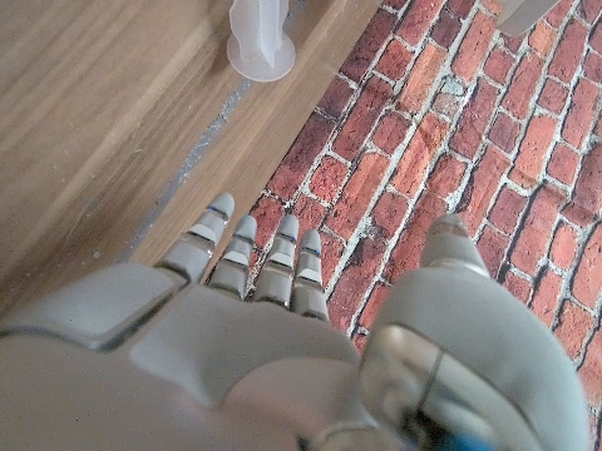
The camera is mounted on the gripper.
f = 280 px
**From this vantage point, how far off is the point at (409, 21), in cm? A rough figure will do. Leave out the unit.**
63

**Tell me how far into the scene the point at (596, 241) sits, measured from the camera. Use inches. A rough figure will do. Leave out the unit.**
21

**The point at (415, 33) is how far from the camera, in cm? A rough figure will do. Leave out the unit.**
62

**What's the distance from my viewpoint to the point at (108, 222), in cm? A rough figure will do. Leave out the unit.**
21

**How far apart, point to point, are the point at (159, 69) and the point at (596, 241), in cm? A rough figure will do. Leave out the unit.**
79

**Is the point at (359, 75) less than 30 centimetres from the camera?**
no

